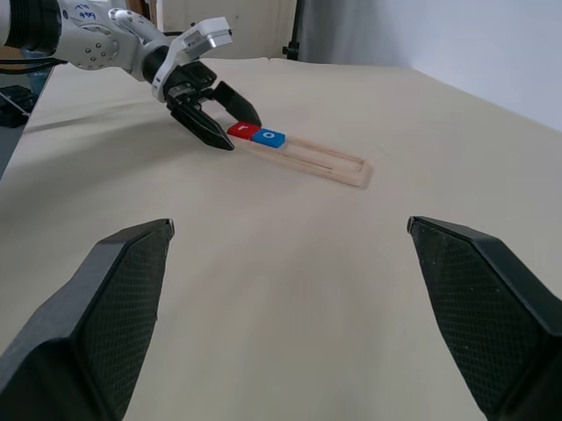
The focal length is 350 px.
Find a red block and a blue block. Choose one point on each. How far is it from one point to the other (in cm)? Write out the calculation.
Red block: pixel (244, 131), depth ~ 39.9 cm
Blue block: pixel (268, 138), depth ~ 39.2 cm
Offset in the image plane ~ 2.9 cm
Depth offset = 39.9 - 39.2 = 0.7 cm
Total distance = sqrt(offset in the image plane**2 + depth offset**2) = sqrt(2.9**2 + 0.7**2) = 3.0 cm
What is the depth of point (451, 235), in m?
0.08
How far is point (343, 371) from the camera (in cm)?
17.3
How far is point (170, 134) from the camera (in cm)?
40.3
